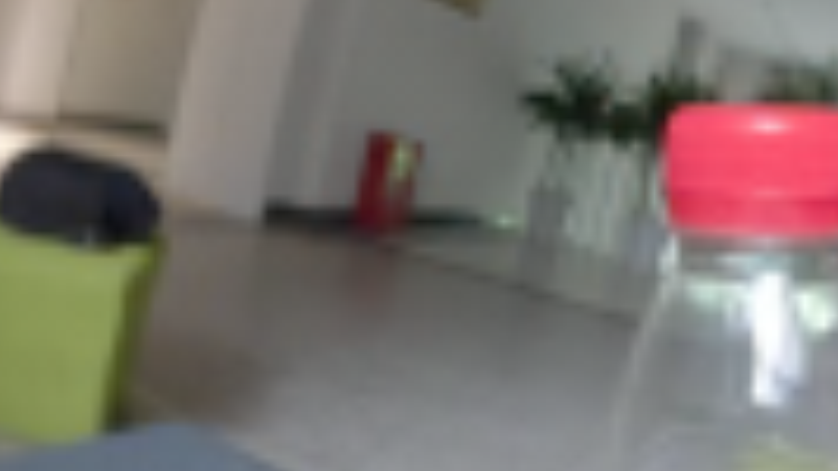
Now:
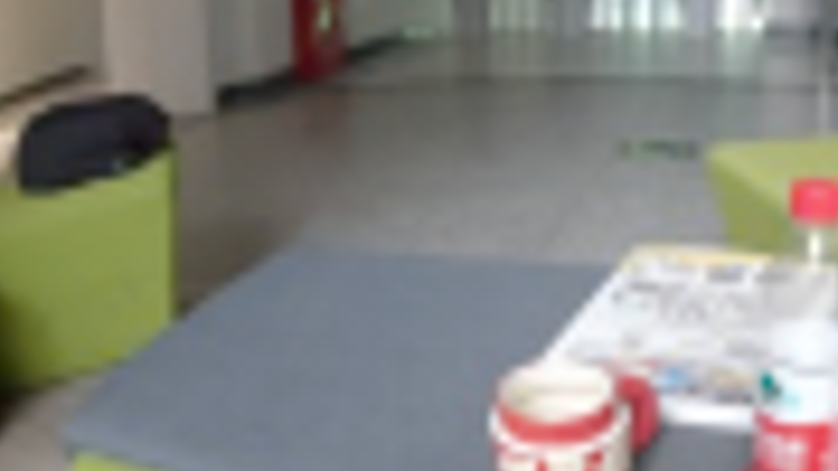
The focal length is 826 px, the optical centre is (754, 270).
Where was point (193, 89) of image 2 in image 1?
[244, 192]
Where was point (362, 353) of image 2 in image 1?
out of view
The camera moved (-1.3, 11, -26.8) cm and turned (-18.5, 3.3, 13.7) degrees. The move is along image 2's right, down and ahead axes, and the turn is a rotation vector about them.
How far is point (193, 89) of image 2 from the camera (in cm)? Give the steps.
Same point in image 1: (244, 192)
Lens distortion: too large to triangulate
Estimated depth ~ 385.9 cm
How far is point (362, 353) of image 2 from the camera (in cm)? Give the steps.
Same point in image 1: out of view, so can't triangulate
Estimated depth ~ 73.4 cm
